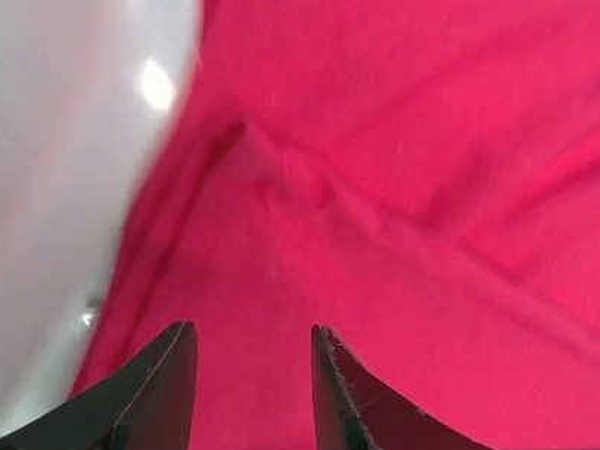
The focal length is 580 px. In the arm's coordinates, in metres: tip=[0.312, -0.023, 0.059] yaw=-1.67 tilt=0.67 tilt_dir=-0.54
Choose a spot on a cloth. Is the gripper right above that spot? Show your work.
Cloth: at (456, 148)
Going straight down, the gripper lands at: (207, 276)
Offset right in the picture ~ 0.097 m
Offset up in the picture ~ 0.042 m
Picture right, in the arm's axes = (cos(yaw), sin(yaw)) = (cos(-1.67), sin(-1.67)) = (-0.099, -0.995)
Picture up, in the arm's axes = (-sin(yaw), cos(yaw)) = (0.995, -0.099)
Move = offset right * picture right + offset up * picture up = 0.097 * (-0.099, -0.995) + 0.042 * (0.995, -0.099) = (0.032, -0.101) m
Goal = tip + move = (0.312, -0.023) + (0.032, -0.101) = (0.344, -0.124) m
Distance to move = sqrt(0.032**2 + (-0.101)**2) = 0.106 m
Lined up (within 0.02 m)? 0.106 >= 0.02, so no
